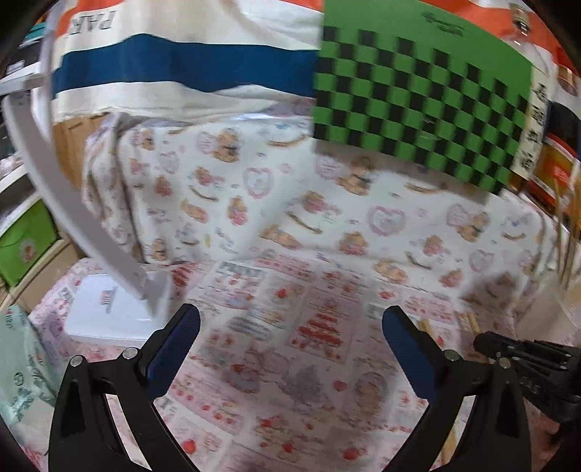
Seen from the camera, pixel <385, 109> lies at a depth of 123 mm.
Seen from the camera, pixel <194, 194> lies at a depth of 253 mm.
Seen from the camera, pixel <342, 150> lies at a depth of 171 mm.
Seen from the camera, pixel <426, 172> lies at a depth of 156 mm.
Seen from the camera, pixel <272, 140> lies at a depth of 187 mm.
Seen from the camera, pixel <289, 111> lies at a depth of 229 mm.
